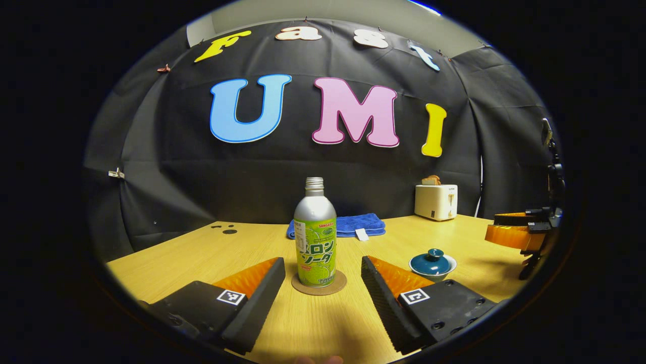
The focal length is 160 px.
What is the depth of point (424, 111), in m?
0.603
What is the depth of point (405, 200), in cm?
63.1
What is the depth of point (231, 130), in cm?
49.0
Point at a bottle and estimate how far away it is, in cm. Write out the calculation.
Location: (315, 237)
Opposite edges: (294, 233), (336, 233)
Apparent span = 336 - 294 = 42 px
Physical span ≈ 5.9 cm
Depth = focal length · physical span / apparent span = 160 · 5.9 / 42 = 22.5 cm
